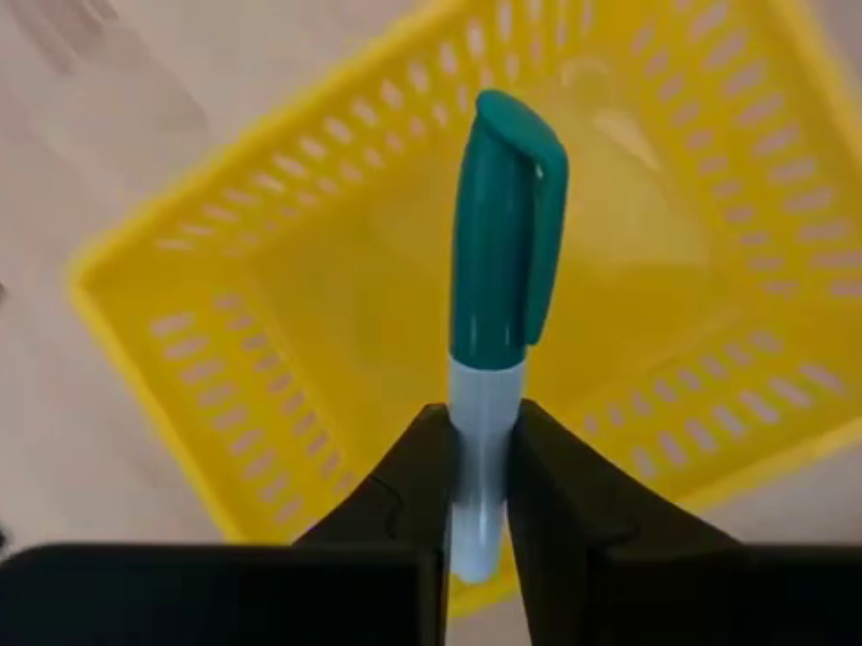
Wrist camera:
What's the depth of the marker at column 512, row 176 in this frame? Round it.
It's roughly 3 in from the lens.
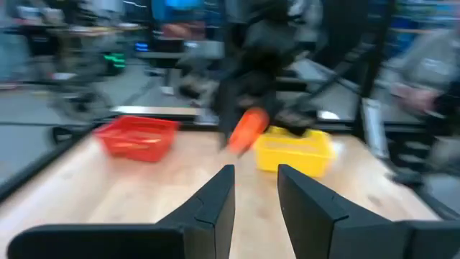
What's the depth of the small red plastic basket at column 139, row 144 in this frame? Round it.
It's roughly 19 in from the lens.
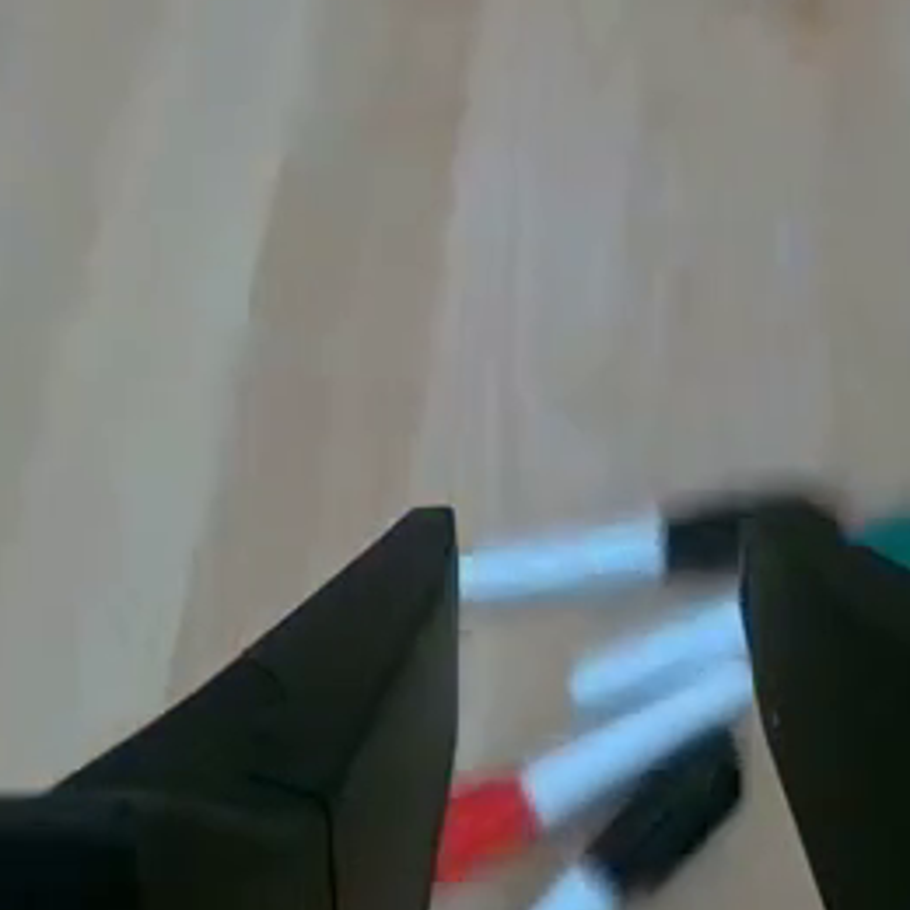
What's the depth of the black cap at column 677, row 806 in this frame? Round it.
It's roughly 9 in from the lens.
